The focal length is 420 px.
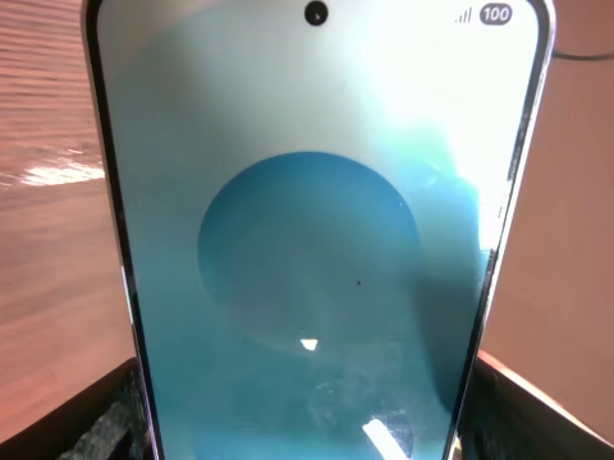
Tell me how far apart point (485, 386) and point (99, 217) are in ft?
0.588

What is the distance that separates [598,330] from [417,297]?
0.866 meters

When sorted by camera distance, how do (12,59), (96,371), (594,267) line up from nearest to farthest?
(12,59) → (96,371) → (594,267)

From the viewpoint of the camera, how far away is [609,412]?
0.788 metres

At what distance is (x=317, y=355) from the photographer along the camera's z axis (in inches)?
3.55

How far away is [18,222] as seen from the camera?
0.163m

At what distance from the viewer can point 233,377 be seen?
0.300 feet

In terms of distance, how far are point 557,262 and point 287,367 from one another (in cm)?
82.3

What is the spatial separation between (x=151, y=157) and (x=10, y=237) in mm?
128

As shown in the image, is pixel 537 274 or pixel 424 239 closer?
pixel 424 239

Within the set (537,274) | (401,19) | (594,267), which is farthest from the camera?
(537,274)

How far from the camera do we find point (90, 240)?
7.82 inches

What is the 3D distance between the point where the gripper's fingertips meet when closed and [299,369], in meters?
0.005

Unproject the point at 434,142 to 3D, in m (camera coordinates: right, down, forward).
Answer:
(0.023, -0.015, 0.073)

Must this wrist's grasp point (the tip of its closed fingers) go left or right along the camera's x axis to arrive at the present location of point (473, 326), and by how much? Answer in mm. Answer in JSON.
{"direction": "right", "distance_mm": 37}

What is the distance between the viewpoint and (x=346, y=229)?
0.260ft

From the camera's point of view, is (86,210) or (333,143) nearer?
(333,143)

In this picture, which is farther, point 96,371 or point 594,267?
point 594,267

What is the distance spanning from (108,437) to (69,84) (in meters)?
0.126

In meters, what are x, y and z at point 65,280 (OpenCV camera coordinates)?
(-0.118, 0.025, 0.201)

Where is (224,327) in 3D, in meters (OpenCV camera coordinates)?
(-0.017, 0.020, 0.086)

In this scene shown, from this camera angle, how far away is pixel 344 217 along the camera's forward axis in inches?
3.09

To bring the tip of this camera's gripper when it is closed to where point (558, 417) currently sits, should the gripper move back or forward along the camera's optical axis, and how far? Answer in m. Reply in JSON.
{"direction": "back", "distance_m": 0.031}

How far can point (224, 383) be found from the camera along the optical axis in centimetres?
9.2

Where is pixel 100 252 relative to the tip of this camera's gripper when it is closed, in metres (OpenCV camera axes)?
(-0.103, -0.023, 0.114)

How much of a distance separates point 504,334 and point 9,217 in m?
0.910

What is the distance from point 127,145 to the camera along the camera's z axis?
0.073 meters
